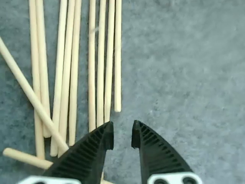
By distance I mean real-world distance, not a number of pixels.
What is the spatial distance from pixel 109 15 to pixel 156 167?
140 mm

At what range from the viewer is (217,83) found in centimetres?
18.2

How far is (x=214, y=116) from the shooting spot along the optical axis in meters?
0.173

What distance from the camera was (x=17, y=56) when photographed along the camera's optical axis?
0.450ft

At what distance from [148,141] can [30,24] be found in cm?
13.4

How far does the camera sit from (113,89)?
0.150 meters

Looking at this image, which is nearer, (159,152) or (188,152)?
(159,152)

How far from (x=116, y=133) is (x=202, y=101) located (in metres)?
0.093

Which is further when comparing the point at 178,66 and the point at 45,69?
the point at 178,66

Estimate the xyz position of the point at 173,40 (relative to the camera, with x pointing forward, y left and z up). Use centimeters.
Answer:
(18.0, -4.8, 5.3)

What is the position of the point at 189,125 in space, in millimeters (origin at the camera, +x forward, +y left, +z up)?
(164, -60, -31)

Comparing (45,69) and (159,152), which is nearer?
(159,152)

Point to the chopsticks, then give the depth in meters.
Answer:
[100,65], 0.146 meters

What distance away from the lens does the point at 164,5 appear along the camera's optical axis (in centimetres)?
18.7

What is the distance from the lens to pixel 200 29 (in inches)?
7.60

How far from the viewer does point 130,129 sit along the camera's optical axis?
0.148 metres

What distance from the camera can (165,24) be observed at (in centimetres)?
18.3

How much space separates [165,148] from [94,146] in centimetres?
4.0
